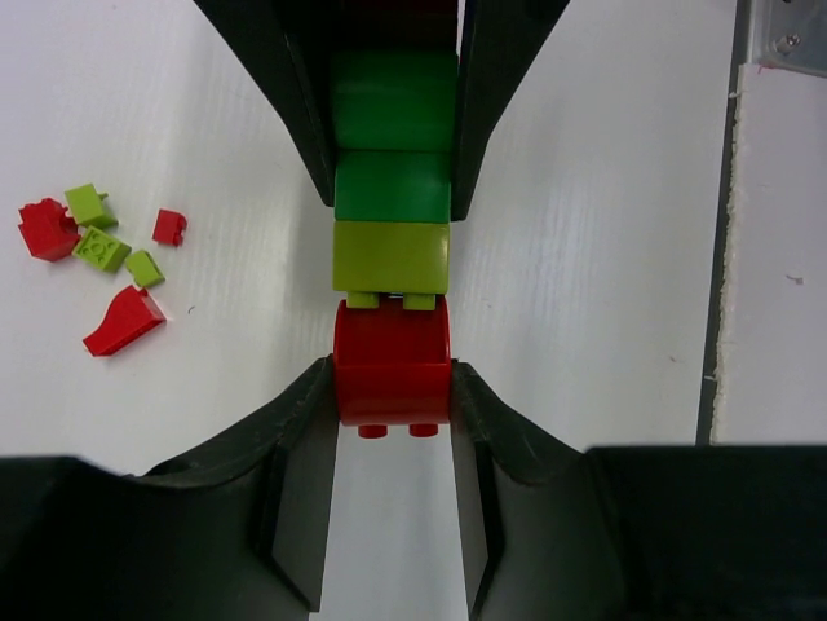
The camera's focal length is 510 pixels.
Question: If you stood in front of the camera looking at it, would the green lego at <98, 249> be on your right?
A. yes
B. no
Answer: A. yes

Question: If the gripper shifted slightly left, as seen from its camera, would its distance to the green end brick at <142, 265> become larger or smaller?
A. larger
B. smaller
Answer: B. smaller

